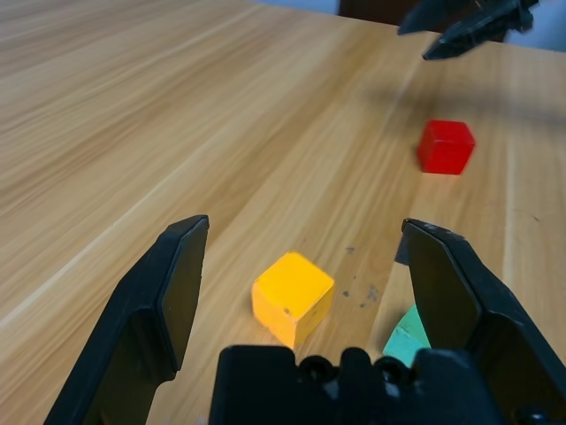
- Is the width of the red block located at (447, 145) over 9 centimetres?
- no
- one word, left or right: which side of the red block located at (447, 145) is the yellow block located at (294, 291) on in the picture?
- left
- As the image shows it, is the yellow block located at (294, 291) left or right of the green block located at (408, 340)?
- left
